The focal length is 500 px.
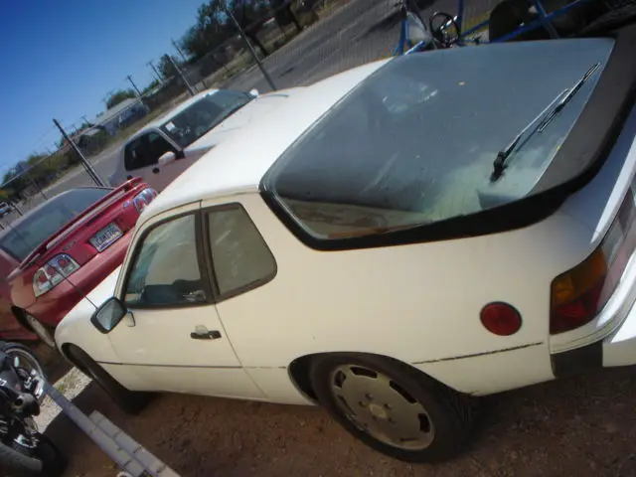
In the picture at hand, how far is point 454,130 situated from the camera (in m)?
2.17

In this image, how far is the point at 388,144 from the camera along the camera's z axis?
2.22m

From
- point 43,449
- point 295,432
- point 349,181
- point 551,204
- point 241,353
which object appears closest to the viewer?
point 551,204

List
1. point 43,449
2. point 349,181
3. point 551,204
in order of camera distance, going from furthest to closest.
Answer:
point 43,449
point 349,181
point 551,204

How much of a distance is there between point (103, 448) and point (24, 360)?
2067 mm

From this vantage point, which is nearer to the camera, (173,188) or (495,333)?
(495,333)

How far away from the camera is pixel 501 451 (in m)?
2.33

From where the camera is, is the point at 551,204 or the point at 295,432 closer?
the point at 551,204

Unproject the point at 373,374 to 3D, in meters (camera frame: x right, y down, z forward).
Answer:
(0.24, 0.60, 2.22)

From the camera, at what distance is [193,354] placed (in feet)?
9.09

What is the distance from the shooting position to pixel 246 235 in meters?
2.27

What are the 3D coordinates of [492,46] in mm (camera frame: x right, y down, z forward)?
(971, -1071, 2809)

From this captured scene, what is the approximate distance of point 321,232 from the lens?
2.00 m

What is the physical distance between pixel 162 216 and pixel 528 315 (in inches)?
71.2

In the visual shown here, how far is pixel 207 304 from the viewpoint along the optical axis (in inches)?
99.1

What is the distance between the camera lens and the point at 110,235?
17.3 feet

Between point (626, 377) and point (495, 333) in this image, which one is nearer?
point (495, 333)

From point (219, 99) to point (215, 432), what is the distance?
6.02 m

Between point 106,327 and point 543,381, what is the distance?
2247 millimetres

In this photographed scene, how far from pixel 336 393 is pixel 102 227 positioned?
12.2 ft

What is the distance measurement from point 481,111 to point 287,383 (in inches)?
61.4

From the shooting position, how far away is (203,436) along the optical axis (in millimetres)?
3461

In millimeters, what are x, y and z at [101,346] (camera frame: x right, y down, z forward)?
(-1451, 724, 3387)
